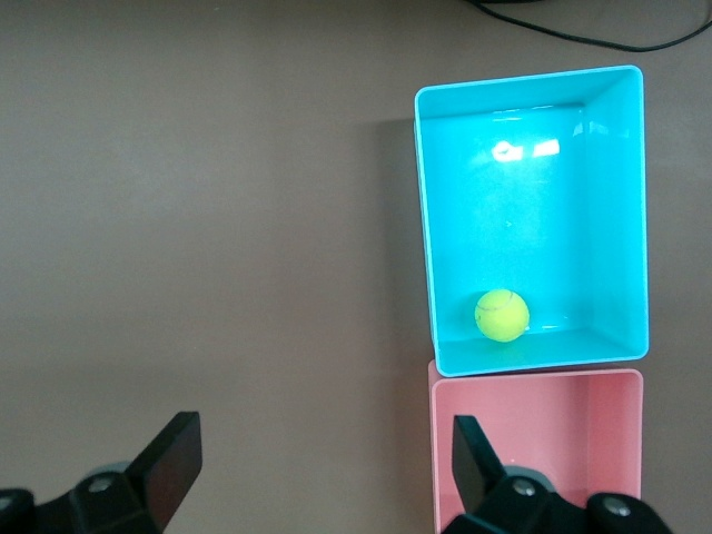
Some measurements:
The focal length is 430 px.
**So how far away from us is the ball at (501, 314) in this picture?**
approximately 0.546 metres

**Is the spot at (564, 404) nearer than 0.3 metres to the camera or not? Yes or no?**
no

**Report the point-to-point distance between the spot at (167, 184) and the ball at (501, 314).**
approximately 0.472 metres

